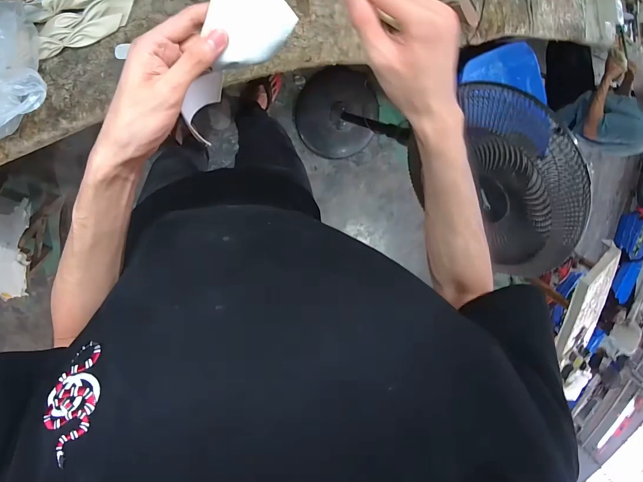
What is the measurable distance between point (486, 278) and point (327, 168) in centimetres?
123.4

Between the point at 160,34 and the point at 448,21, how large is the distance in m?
0.218

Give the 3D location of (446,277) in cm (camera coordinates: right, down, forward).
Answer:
(15.0, 4.5, 41.2)

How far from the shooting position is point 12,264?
80.3 cm

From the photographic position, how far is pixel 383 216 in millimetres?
1846

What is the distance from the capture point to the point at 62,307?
303mm

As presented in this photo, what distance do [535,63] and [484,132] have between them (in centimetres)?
107.2

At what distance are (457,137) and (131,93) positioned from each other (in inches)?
10.50

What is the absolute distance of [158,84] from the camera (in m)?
0.213

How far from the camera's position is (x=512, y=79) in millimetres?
1306

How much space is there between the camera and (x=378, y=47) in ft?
0.787

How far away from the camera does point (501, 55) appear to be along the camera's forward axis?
4.206ft

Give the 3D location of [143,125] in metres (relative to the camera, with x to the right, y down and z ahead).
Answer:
(-0.124, -0.082, 0.223)

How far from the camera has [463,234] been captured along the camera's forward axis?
36.0 cm

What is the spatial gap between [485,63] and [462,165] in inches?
51.46

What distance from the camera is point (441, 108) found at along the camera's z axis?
27.0cm

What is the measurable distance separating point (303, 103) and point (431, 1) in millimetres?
1249

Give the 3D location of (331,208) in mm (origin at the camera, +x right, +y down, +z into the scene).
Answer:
(45, -150, 1662)
